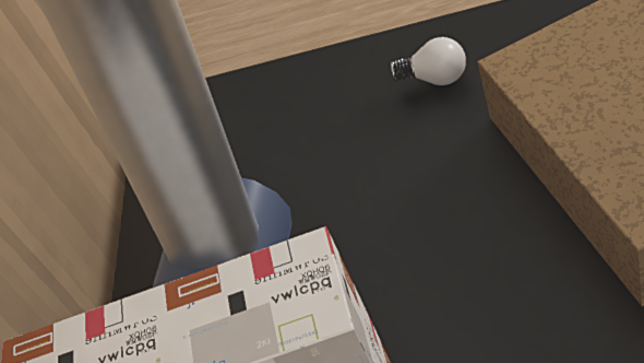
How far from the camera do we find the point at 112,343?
404mm

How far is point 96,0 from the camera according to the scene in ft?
1.211

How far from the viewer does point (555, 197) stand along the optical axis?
63.5 cm

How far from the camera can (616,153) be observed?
1.872 ft

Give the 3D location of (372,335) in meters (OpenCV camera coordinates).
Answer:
(0.024, 0.074, 0.451)

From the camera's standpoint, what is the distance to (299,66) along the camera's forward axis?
31.42 inches

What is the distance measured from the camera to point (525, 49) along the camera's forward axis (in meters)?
0.648

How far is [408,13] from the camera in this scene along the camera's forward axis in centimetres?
199.0

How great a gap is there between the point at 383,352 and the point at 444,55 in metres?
0.299

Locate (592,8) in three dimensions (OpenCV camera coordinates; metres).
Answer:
(0.190, -0.122, 0.655)

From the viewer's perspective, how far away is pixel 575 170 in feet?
1.875

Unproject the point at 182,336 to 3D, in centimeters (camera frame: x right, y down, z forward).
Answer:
(-5.9, 6.5, 39.5)

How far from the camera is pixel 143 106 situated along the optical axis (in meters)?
0.416
